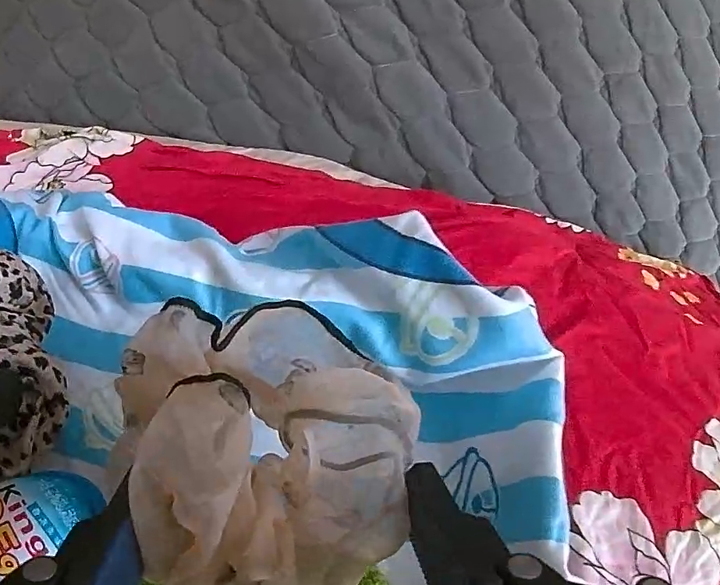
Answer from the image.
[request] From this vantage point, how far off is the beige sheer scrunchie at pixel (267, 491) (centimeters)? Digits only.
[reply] 9.3
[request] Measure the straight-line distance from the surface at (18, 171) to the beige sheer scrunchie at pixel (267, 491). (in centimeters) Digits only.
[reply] 30.3
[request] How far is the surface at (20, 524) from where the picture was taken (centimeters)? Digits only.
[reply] 9.7
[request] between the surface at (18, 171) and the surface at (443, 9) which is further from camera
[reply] surface at (443, 9)
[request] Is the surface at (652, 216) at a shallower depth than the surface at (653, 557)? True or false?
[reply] False
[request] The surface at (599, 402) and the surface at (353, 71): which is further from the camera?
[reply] surface at (353, 71)
